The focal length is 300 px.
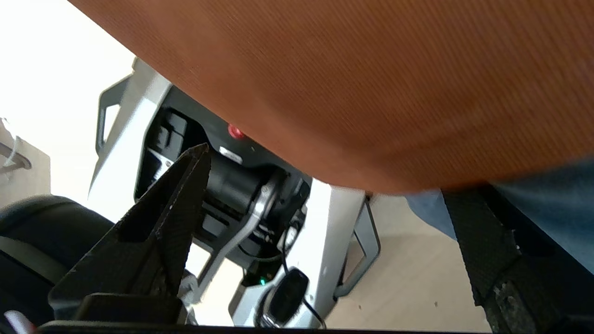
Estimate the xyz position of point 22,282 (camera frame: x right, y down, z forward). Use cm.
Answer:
(-21.2, 8.8, 22.7)

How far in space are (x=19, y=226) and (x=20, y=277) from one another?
64 millimetres

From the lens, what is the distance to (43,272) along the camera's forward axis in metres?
0.24

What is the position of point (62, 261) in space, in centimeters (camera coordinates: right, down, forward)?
(-20.7, 8.2, 26.0)

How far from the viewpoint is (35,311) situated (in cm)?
21.7

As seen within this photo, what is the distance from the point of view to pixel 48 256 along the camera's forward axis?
10.14 inches

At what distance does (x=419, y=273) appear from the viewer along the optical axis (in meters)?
0.73

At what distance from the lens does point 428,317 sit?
2.459 ft

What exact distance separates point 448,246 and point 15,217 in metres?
0.76

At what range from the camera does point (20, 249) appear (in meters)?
0.25

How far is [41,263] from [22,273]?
0.046 feet

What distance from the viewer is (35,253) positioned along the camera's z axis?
25.4cm

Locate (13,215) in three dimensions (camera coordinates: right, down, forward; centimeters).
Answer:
(-26.5, 4.5, 27.6)

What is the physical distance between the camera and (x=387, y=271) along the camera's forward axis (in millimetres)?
752

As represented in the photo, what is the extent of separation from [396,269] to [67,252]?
682mm

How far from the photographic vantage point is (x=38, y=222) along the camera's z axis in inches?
10.97
